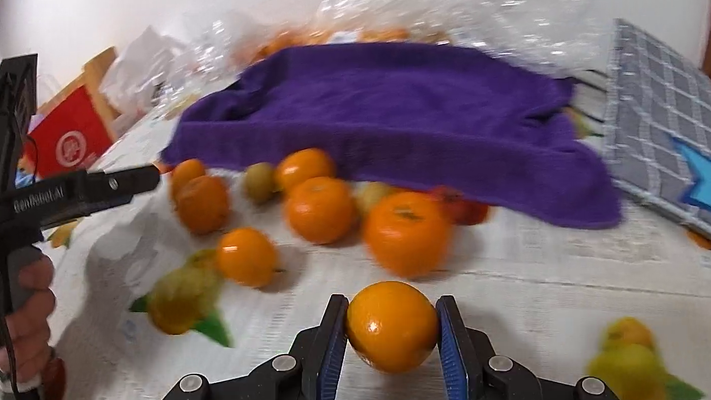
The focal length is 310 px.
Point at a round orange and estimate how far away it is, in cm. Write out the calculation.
Location: (392, 326)
Endpoints: (364, 288), (421, 364)
Size in the image = sqrt((421 - 364)^2 + (364 - 288)^2) = 95 px
Real size: about 3.3 cm
Depth = focal length * real size / size in the image = 310 * 3.3 / 95 = 10.8 cm
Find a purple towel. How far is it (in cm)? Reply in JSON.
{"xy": [410, 115], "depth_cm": 26.1}
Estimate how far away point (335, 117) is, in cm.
26.9
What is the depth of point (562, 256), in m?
0.16
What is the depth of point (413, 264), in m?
0.14
